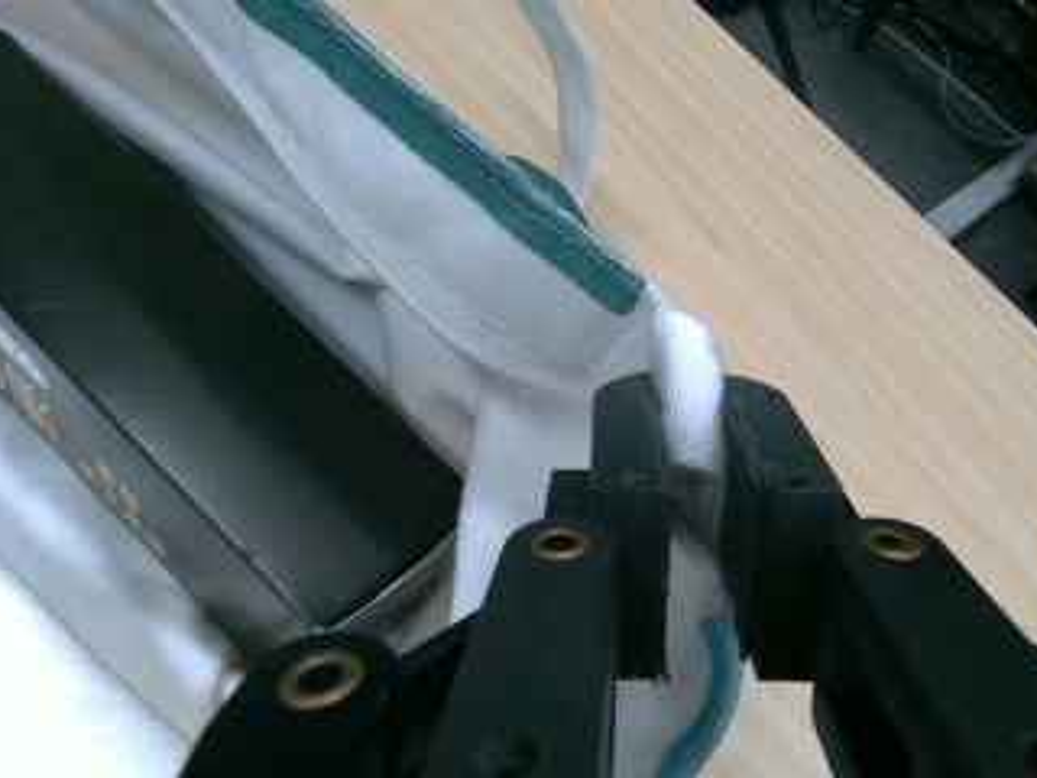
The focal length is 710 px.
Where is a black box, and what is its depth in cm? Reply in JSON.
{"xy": [251, 461], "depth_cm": 15.3}
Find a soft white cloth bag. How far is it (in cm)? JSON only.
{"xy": [429, 251], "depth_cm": 12.4}
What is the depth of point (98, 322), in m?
0.156
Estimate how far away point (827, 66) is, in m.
1.471
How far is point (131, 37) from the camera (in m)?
0.196
